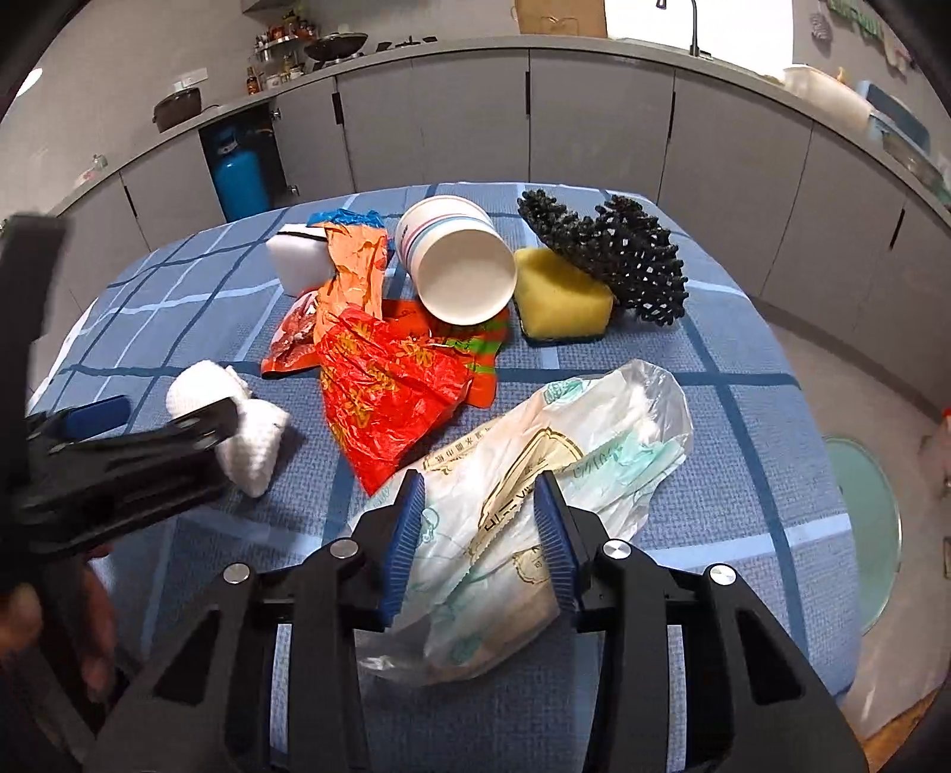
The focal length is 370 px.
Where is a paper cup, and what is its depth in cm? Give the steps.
Location: (460, 267)
Opposite edges: (413, 281), (499, 236)
Span in pixels = √((499 − 413)² + (281 − 236)²) = 97 px
Physical span ≈ 4.7 cm
Depth = focal length × physical span ÷ span in pixels = 370 × 4.7 ÷ 97 = 17.9 cm
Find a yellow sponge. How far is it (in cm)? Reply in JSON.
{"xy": [559, 301], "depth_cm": 19.8}
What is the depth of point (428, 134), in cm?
107.9
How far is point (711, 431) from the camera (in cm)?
16.9
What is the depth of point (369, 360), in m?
0.160
